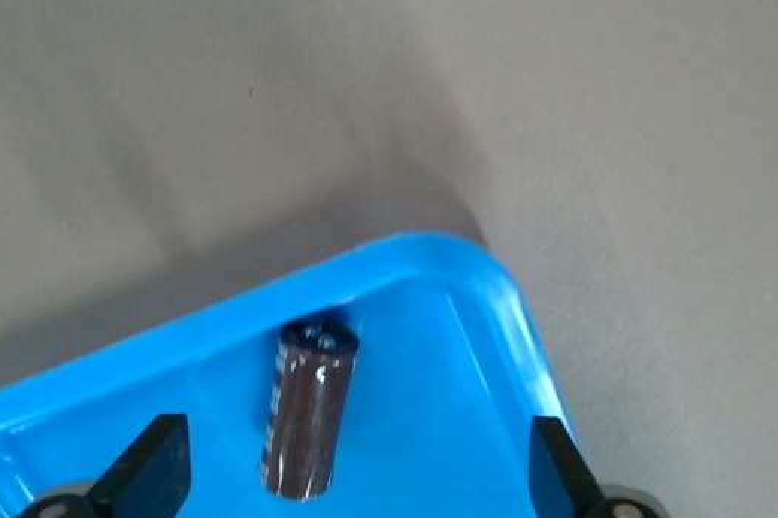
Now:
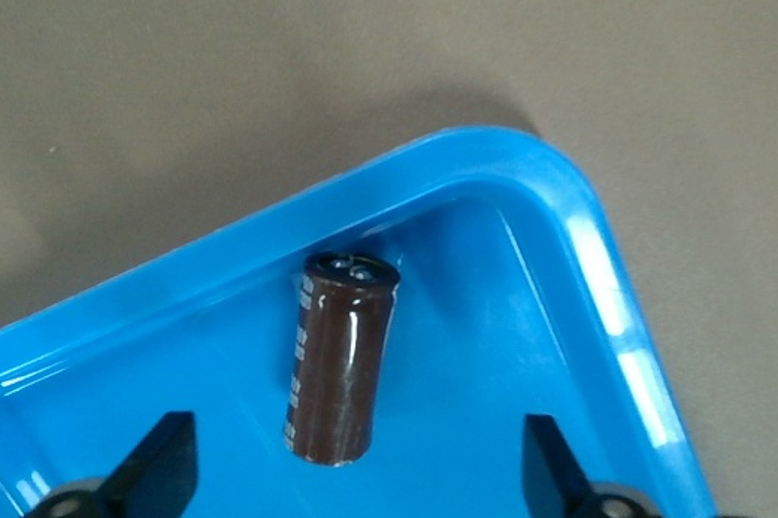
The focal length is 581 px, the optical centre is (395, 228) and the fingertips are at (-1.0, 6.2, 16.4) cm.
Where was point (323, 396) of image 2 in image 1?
[293, 444]
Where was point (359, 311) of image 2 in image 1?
[325, 374]
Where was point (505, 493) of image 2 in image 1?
out of view
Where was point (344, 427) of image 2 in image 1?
[310, 468]
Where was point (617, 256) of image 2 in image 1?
[537, 340]
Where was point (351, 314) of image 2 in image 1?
[318, 377]
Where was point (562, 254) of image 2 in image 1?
[493, 337]
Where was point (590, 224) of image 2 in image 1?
[516, 314]
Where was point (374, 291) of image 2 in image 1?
[337, 358]
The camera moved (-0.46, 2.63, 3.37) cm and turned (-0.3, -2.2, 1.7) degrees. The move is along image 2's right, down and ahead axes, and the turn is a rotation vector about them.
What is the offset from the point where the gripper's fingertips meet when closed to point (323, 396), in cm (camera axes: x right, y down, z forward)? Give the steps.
Match in image 1: (293, 444)
Lens distortion: small
Corrected for the turn = (293, 444) rotated by (0.3, 2.2, -1.7) degrees = (322, 442)
Shift in y = 442 - 396 = 46 px
Pixels from centre = 442 - 228 = 214 px
Depth = (focal length * move down - pixels from centre * move ahead) / shift = (581 * 2.63 - 214 * 3.37) / 46 = (1528.03 - 721.18) / 46 = 806.85 / 46 = 17.5 cm
Right of the camera = (x - centre x) * depth / focal length = (323 - 395) * 17.5 / 581 = -2.2 cm
Down from the camera = (y - centre y) * depth / focal length = (396 - 228) * 17.5 / 581 = 5.1 cm
From the fingertips = (right, down, depth) - fingertips = (-2.2, 5.1, 17.5) - (-1.0, 6.2, 16.4) = (-1.2, -1.1, 1.1) cm
Would closing now pinch that exact spot? maybe
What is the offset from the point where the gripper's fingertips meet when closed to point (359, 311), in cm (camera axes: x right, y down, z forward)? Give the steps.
Match in image 1: (325, 374)
Lens distortion: small
Corrected for the turn = (325, 374) rotated by (0.3, 2.2, -1.7) degrees = (352, 372)
Shift in y = 372 - 311 = 61 px
Pixels from centre = 372 - 228 = 144 px
Depth = (focal length * move down - pixels from centre * move ahead) / shift = (581 * 2.63 - 144 * 3.37) / 61 = (1528.03 - 485.28) / 61 = 1042.75 / 61 = 17.1 cm
Right of the camera = (x - centre x) * depth / focal length = (359 - 395) * 17.1 / 581 = -1.1 cm
Down from the camera = (y - centre y) * depth / focal length = (311 - 228) * 17.1 / 581 = 2.4 cm
From the fingertips = (right, down, depth) - fingertips = (-1.1, 2.4, 17.1) - (-1.0, 6.2, 16.4) = (-0.1, -3.8, 0.7) cm
Would closing now pinch that exact spot? no
